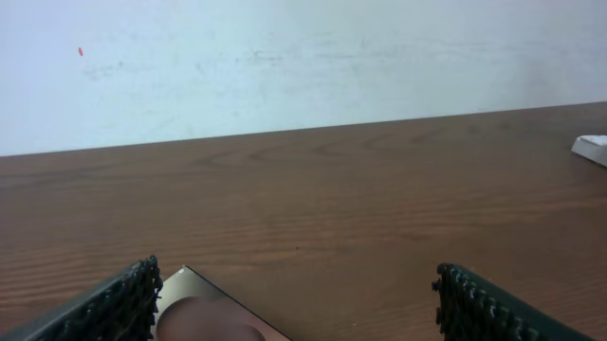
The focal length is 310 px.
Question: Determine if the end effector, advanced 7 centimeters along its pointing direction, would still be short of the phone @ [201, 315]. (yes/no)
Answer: Yes.

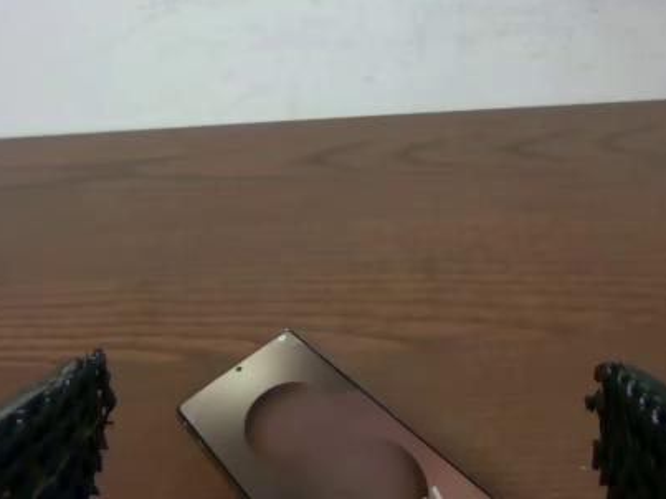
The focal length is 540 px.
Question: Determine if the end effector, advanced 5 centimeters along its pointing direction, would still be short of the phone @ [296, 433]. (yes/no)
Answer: Yes.

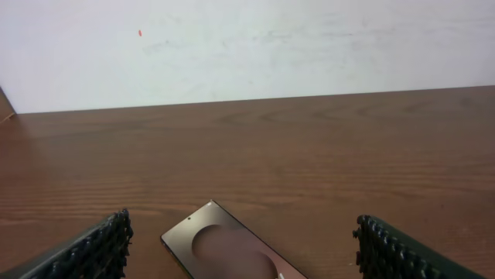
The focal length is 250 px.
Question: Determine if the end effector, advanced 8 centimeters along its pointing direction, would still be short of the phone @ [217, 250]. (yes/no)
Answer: Yes.

